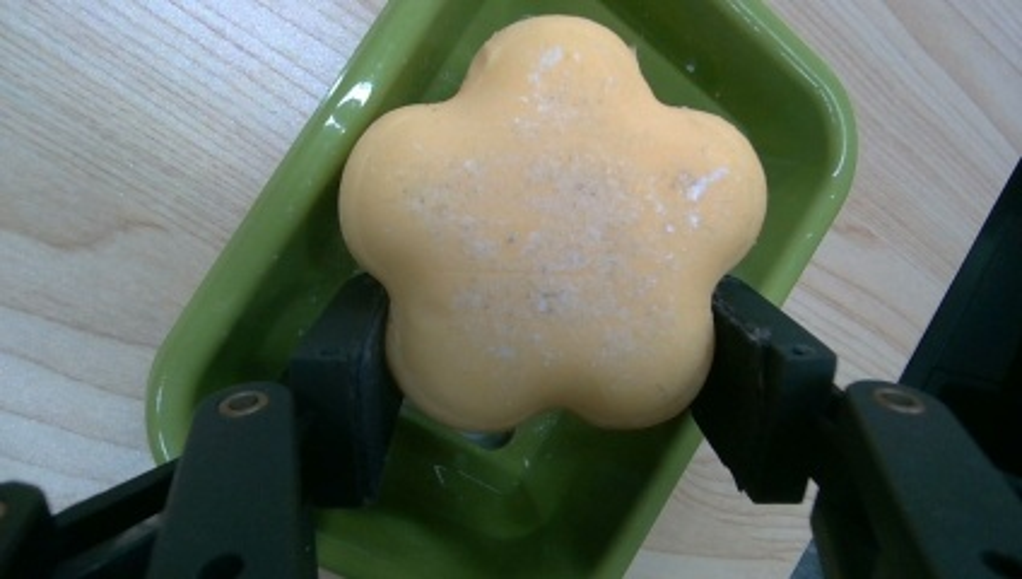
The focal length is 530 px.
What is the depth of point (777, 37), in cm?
10.0
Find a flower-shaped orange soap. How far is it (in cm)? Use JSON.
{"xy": [553, 218], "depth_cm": 7.1}
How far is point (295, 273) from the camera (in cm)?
8.5
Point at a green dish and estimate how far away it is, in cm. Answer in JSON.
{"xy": [242, 326], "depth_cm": 8.6}
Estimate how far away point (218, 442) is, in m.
0.060
